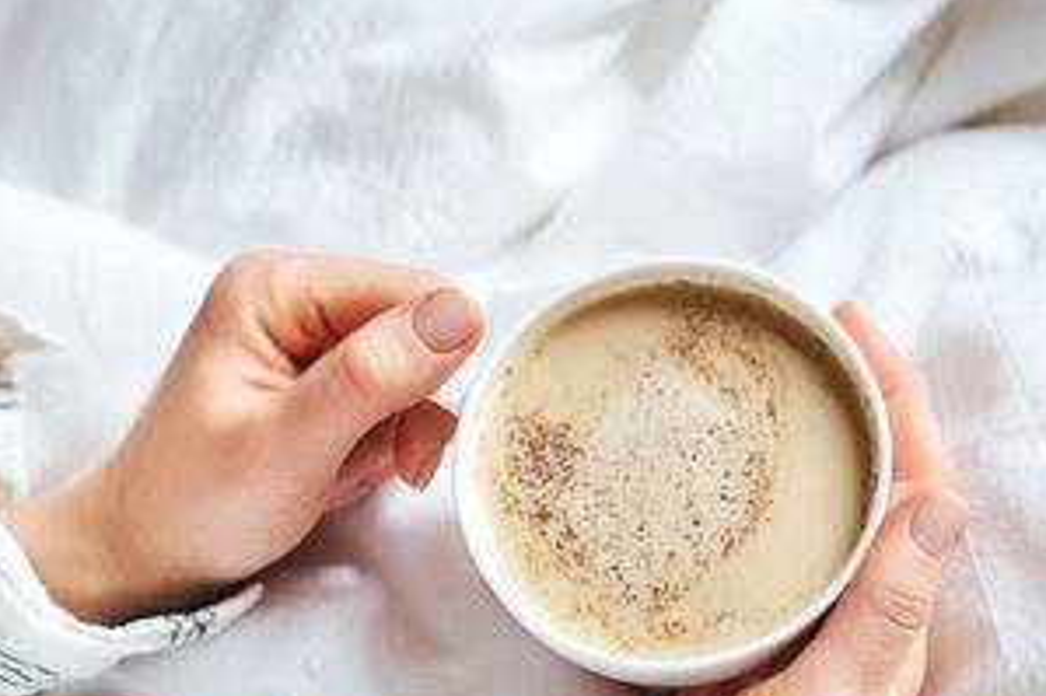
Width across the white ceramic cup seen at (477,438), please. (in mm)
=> 93
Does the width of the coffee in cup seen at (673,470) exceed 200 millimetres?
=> No.
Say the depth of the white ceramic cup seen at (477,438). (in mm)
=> 490
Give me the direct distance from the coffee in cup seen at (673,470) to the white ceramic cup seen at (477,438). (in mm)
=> 43
